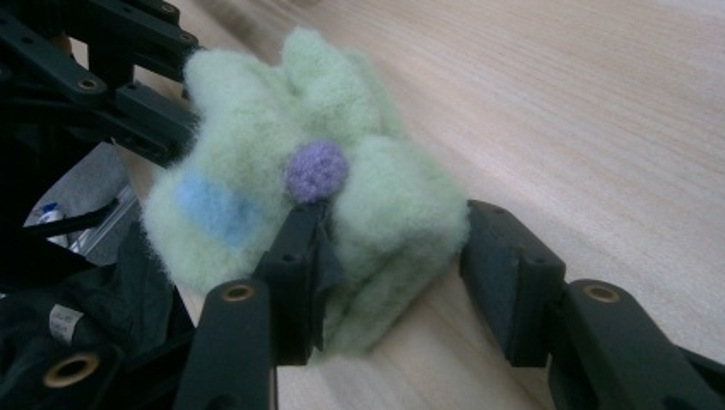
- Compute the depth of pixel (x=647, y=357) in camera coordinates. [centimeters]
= 5.1
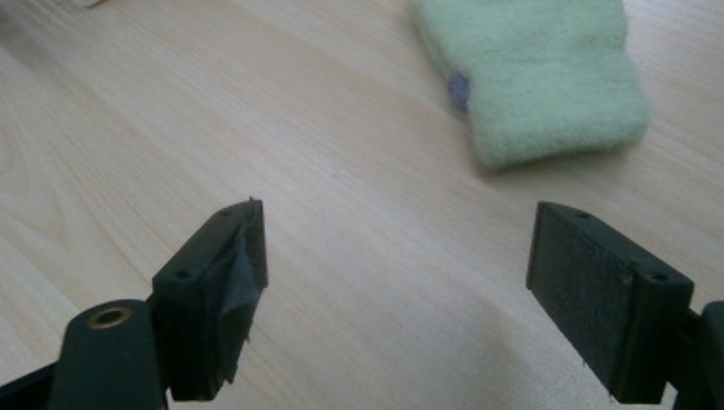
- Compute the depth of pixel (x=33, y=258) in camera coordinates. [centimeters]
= 14.4
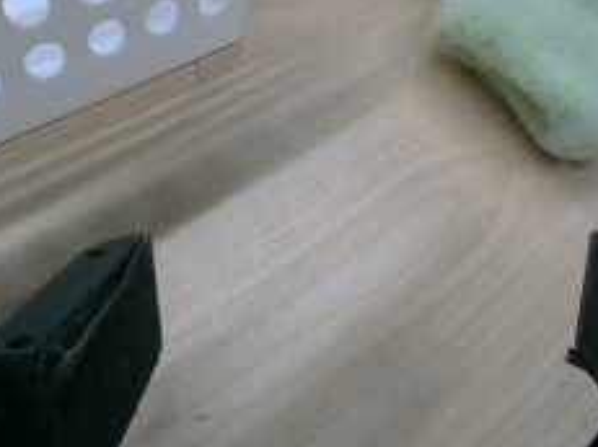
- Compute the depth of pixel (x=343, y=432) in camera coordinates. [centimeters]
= 11.6
